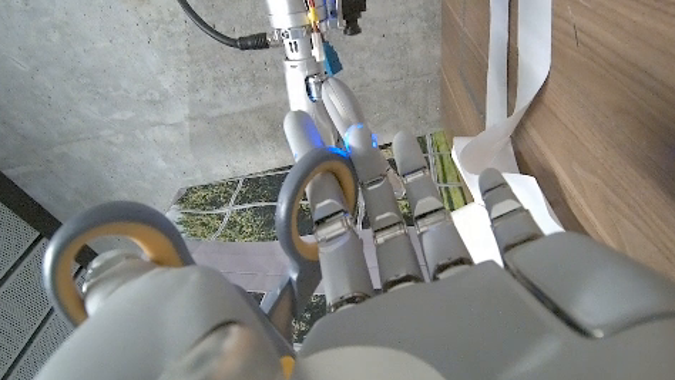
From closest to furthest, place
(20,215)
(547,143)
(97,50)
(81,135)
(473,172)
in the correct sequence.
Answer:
1. (547,143)
2. (473,172)
3. (97,50)
4. (81,135)
5. (20,215)

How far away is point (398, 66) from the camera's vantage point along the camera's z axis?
0.887 m

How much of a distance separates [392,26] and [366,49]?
0.275 feet

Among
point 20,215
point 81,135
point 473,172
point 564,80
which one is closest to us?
point 564,80

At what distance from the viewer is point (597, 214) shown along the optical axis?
0.261 metres

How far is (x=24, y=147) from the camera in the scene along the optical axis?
44.94 inches

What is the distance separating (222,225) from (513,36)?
798mm

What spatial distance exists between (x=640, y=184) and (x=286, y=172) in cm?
90.4

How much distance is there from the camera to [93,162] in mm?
1168

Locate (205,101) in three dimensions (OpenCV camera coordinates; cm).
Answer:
(-39.1, -24.2, 99.3)

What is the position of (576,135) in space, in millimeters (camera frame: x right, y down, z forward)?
(222, -46, 281)

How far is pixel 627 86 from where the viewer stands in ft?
0.703

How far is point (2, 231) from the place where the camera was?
1.199 meters

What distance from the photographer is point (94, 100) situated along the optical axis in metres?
1.015

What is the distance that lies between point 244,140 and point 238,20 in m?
0.338

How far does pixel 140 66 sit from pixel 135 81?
0.169 ft

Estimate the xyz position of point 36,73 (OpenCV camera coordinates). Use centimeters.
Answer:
(-84.7, -30.1, 97.1)

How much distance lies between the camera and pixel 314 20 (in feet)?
0.967

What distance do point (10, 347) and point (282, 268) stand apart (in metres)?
1.117

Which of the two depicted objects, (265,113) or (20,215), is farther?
(20,215)

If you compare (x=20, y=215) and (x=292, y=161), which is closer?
(x=292, y=161)

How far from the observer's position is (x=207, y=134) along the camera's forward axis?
1064 millimetres

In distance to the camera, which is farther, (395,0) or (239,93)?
(239,93)
